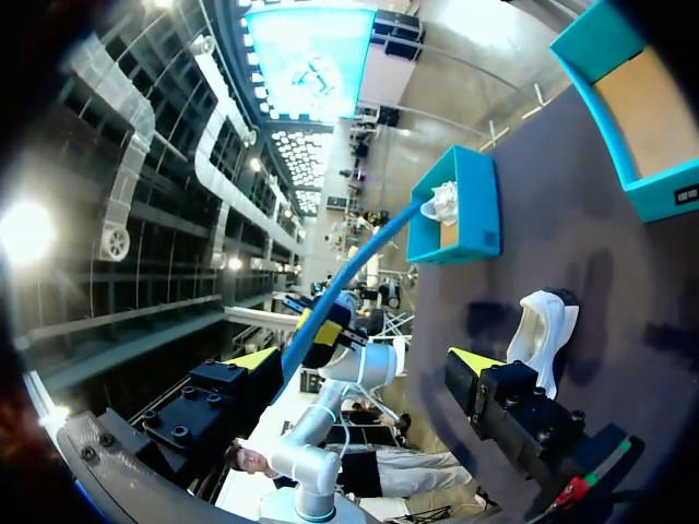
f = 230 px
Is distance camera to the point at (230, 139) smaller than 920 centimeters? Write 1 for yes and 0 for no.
1
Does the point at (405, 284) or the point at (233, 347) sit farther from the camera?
point at (233, 347)
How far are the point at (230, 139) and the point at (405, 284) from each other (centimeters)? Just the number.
559
